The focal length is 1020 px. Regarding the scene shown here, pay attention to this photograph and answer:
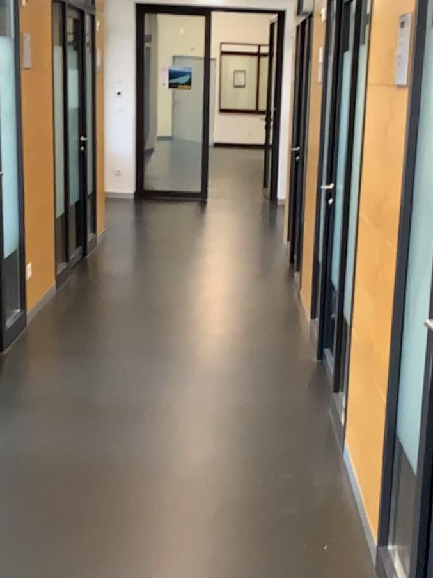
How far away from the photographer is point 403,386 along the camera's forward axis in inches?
124

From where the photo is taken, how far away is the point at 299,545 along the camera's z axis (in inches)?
137

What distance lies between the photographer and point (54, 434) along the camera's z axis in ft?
14.8

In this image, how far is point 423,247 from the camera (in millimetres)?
2556

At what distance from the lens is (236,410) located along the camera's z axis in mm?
4925

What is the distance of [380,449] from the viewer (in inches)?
142

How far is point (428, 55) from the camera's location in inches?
98.1

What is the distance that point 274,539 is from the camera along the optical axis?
3.53 metres
